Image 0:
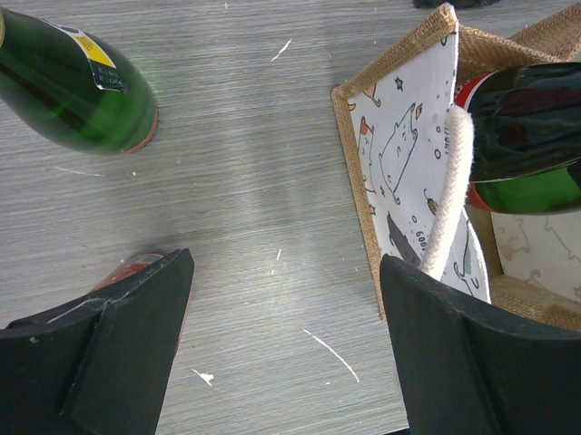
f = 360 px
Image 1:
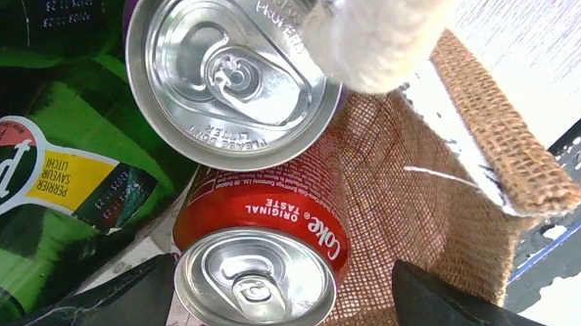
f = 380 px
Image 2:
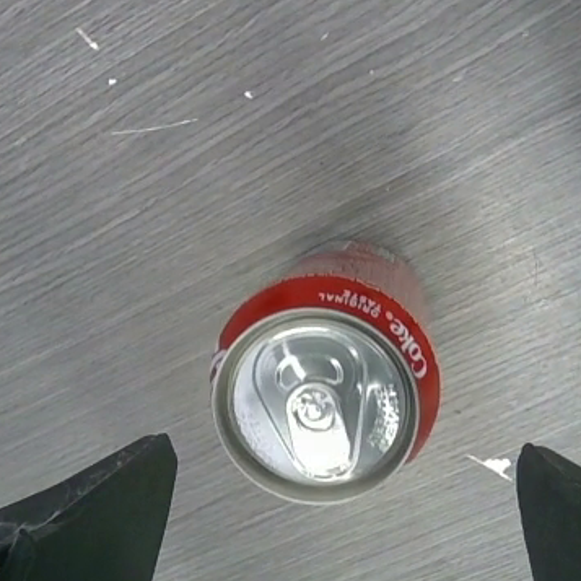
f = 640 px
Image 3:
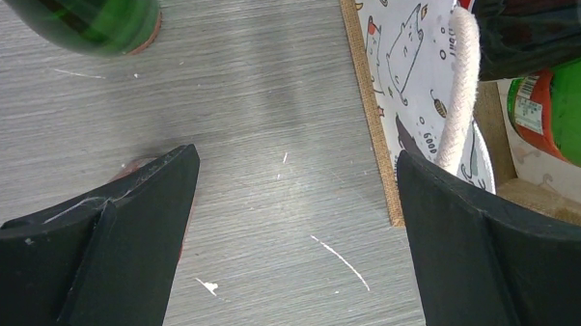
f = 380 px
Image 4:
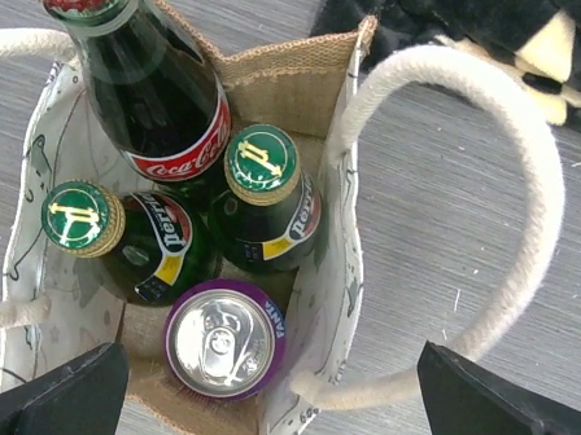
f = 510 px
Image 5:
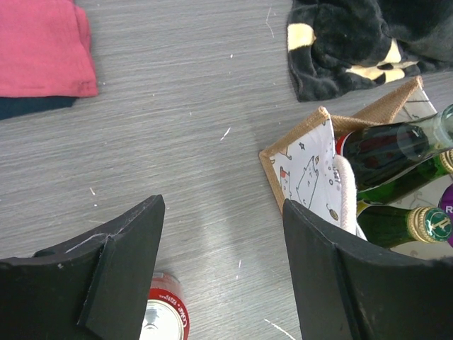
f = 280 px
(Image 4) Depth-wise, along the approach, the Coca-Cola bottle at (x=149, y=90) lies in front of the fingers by 0.090 meters.
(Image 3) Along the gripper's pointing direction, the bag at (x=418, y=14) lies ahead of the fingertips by 0.102 meters.
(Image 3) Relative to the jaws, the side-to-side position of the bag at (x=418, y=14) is 0.069 meters to the right.
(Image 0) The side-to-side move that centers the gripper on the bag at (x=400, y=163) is 0.073 meters to the right.
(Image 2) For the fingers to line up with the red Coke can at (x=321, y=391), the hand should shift 0.006 meters to the left.
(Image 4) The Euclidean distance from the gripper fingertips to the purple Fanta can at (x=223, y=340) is 0.108 meters.
